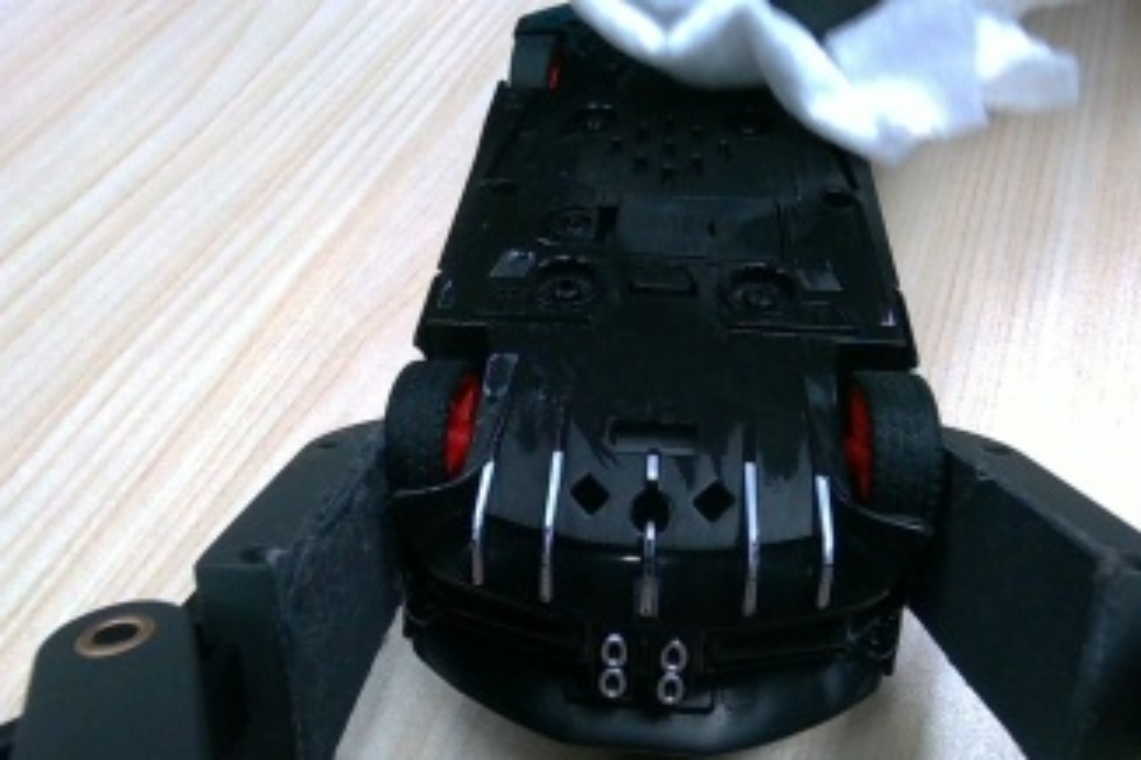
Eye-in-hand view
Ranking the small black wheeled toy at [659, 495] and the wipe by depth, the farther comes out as the wipe.
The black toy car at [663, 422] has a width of 2.4 inches.
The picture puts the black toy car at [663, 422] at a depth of 3.1 inches.
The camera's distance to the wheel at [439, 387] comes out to 3.3 inches.
